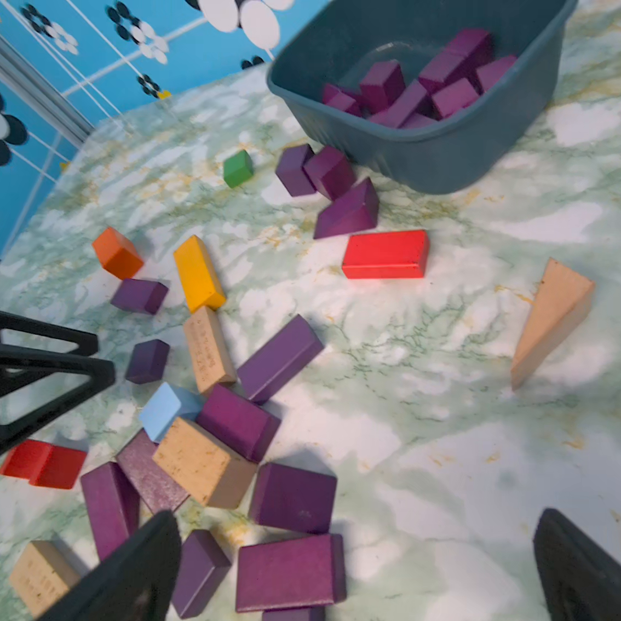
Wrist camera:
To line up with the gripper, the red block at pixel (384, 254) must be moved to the left in this image.
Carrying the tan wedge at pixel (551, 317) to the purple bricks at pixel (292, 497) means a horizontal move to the left in the frame.
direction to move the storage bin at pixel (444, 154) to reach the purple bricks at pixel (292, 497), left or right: left
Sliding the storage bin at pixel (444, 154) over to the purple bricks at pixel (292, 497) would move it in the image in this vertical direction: down.
